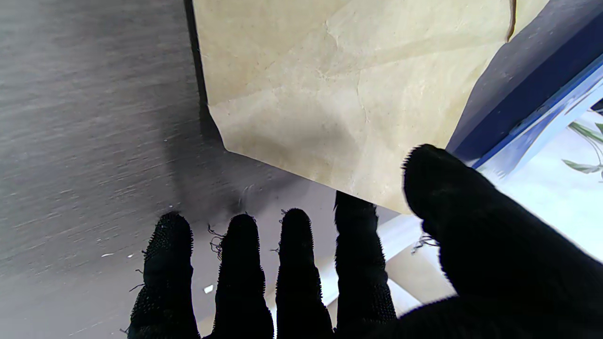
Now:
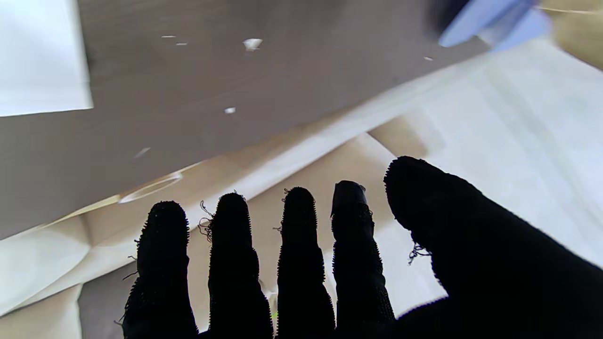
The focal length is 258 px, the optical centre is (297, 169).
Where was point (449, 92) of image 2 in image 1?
hidden
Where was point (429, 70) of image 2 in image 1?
hidden
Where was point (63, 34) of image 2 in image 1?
out of view
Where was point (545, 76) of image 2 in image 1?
[546, 189]
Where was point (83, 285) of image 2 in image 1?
out of view
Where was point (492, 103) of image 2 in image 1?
hidden
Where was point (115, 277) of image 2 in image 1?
out of view
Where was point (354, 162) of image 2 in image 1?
hidden
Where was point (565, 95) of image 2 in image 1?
[574, 208]
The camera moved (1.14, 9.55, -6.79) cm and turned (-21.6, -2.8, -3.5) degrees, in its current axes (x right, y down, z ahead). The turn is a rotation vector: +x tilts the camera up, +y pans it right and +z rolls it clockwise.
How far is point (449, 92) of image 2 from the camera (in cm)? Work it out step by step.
In image 1: hidden, so can't triangulate
Depth ≈ 62.6 cm
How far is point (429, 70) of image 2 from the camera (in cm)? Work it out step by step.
In image 1: hidden, so can't triangulate
Depth ≈ 57.2 cm
